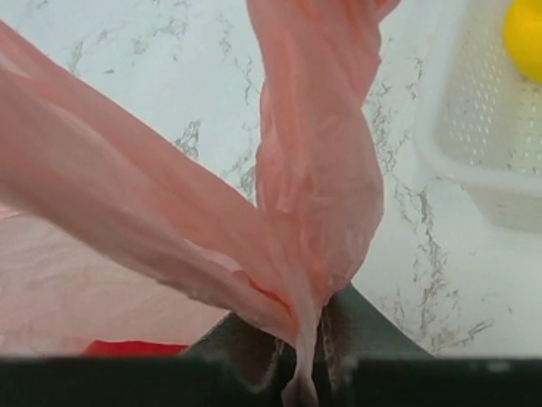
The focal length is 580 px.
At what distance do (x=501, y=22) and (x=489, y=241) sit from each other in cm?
17.4

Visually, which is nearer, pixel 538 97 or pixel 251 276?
pixel 251 276

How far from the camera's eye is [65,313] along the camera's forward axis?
229 millimetres

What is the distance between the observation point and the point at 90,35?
68.1 cm

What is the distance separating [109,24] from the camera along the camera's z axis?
0.683 meters

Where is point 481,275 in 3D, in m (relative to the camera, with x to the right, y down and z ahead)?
(0.141, 0.048, 0.378)

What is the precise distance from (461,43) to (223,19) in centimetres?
32.6

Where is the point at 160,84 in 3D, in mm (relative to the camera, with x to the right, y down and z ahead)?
(-112, -122, 593)

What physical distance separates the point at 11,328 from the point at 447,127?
25.4cm

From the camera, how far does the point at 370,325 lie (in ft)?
0.300

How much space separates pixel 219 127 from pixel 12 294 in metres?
0.324

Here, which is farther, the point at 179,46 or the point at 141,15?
the point at 141,15

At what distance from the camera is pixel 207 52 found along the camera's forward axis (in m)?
0.599

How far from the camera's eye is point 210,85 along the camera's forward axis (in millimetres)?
568

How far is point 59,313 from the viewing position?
229 millimetres

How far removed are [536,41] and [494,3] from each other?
0.047 m

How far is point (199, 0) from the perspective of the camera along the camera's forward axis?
660 mm

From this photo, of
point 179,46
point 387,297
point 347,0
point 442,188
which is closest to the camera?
point 347,0

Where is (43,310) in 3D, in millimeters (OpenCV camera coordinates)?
(-87, 41, 229)

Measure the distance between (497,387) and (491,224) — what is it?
15.38 inches

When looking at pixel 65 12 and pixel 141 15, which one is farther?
pixel 65 12

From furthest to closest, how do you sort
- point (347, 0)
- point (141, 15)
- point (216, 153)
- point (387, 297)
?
point (141, 15)
point (216, 153)
point (387, 297)
point (347, 0)

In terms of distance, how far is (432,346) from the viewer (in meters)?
0.363
